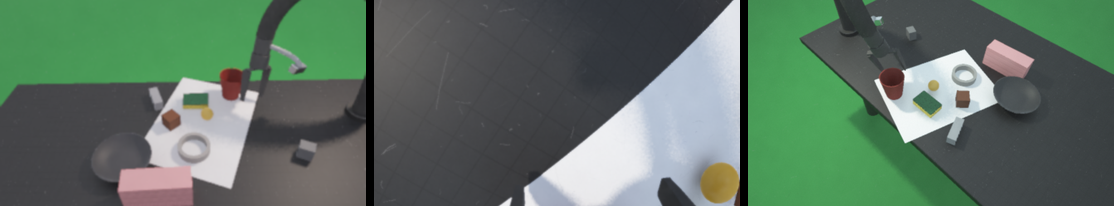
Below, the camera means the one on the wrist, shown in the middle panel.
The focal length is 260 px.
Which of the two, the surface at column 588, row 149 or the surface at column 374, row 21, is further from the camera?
The surface at column 588, row 149
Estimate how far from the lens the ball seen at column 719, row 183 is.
Roughly 8.4 in
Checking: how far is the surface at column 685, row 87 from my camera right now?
Roughly 8.4 in
